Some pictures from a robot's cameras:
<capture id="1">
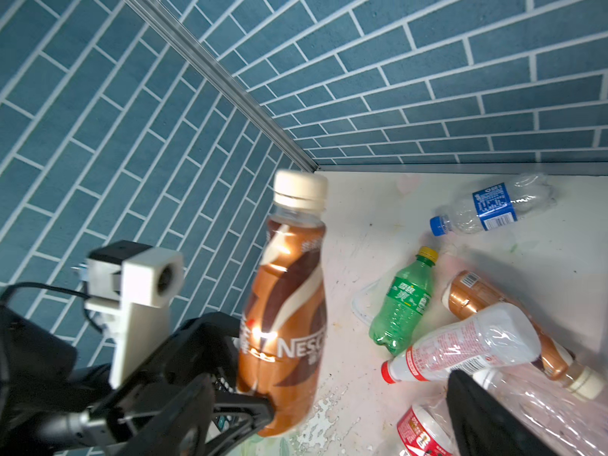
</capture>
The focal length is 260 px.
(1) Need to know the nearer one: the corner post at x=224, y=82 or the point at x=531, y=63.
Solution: the point at x=531, y=63
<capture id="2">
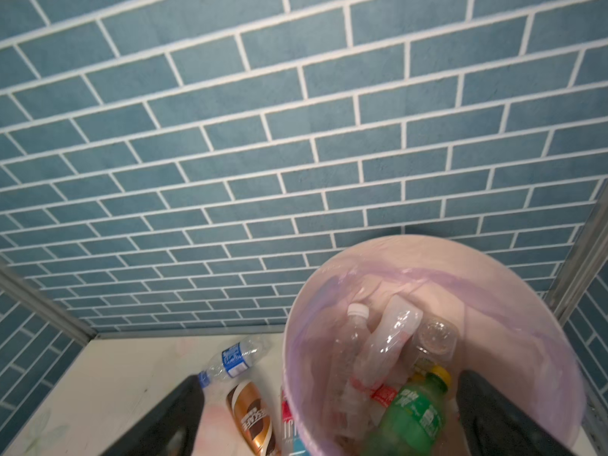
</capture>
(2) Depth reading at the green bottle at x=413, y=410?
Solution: about 29.4cm
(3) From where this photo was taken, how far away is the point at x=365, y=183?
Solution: about 40.3cm
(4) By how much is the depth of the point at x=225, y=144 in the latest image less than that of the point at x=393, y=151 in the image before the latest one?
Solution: 16.5cm
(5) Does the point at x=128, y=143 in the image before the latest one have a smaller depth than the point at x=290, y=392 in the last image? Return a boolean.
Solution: false
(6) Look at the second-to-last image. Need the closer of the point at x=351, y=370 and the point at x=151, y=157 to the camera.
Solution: the point at x=351, y=370
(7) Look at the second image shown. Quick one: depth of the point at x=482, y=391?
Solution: about 7.3cm
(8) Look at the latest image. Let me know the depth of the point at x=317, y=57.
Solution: about 31.3cm
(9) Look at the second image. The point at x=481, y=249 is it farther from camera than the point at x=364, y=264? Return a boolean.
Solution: true
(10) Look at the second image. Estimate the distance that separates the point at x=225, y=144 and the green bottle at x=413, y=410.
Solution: about 41.9cm
